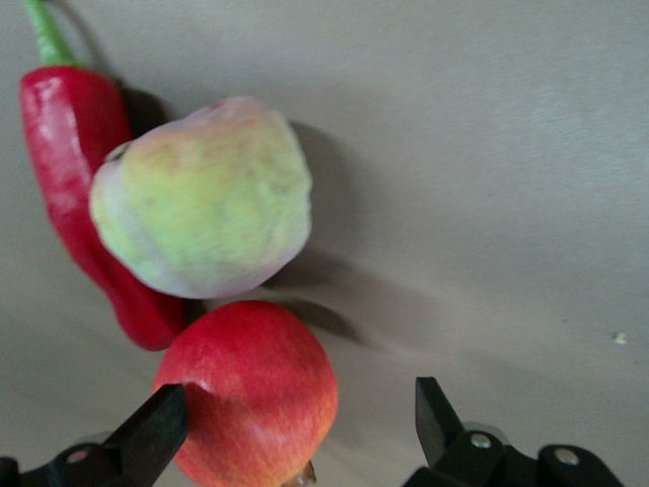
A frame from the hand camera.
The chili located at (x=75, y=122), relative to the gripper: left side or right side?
For the chili located at (x=75, y=122), it's left.
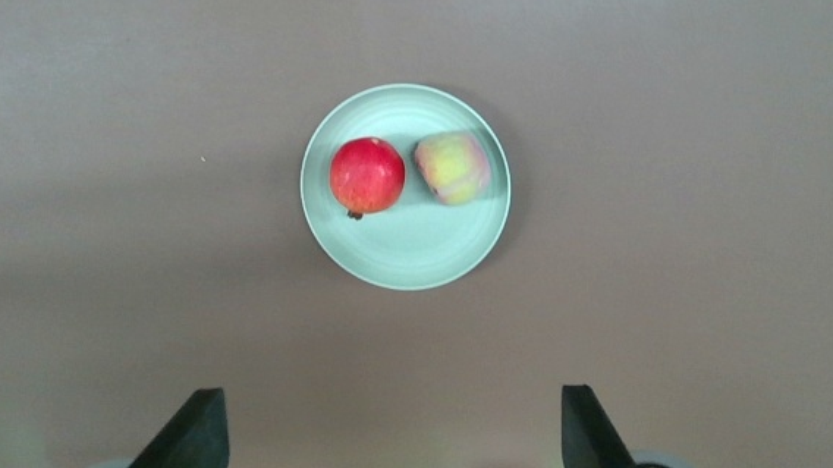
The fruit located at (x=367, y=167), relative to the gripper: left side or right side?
For the fruit located at (x=367, y=167), it's left.
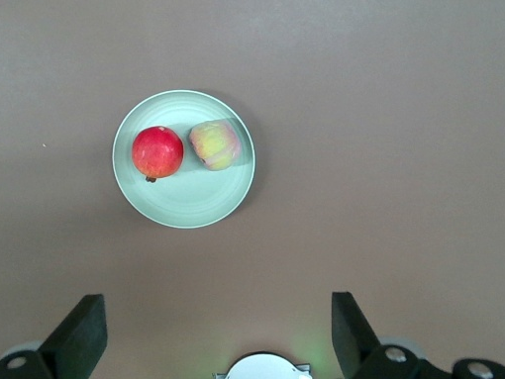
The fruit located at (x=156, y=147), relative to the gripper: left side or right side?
For the fruit located at (x=156, y=147), it's left.
